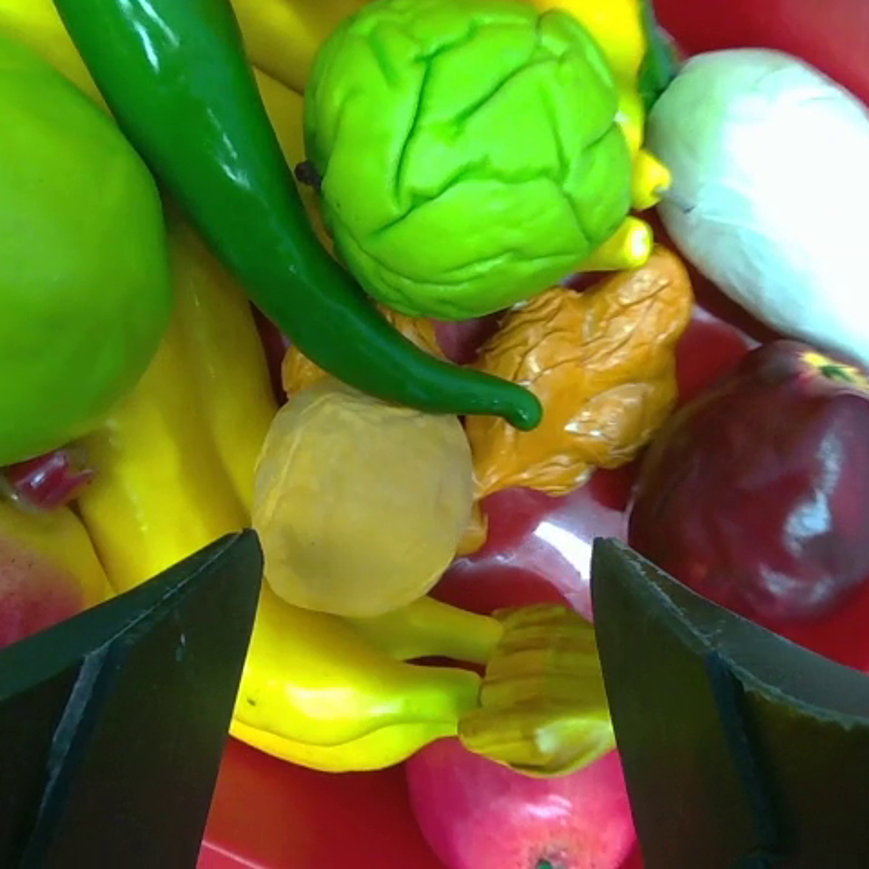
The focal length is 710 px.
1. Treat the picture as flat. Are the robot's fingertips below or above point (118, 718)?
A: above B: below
A
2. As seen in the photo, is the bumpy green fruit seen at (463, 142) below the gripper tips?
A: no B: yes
A
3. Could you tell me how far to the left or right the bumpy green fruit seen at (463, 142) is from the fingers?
right: 0.009 m
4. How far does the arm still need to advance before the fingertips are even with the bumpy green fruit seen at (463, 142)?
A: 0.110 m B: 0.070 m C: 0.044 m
C
